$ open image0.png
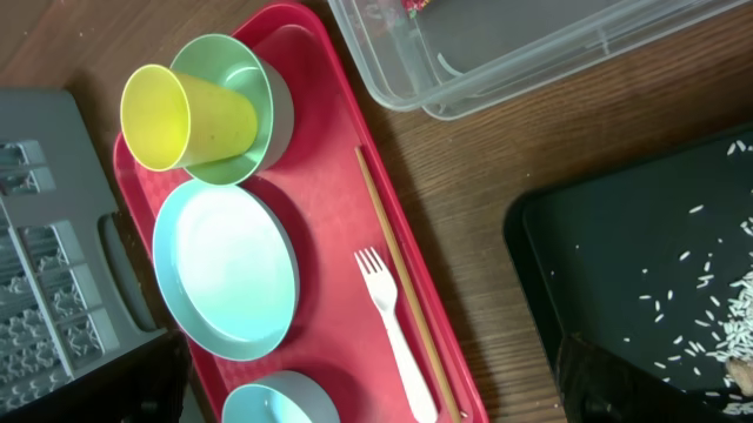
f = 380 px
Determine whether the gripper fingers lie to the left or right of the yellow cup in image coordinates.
right

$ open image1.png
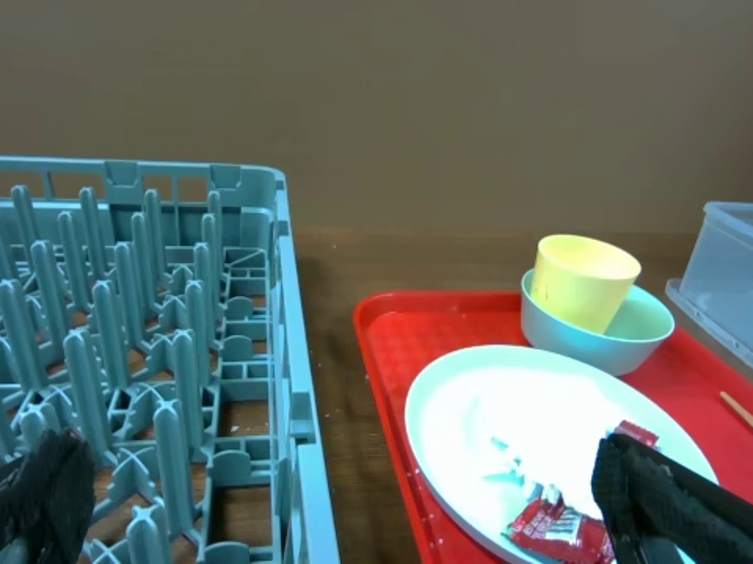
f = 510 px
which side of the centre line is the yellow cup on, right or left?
right

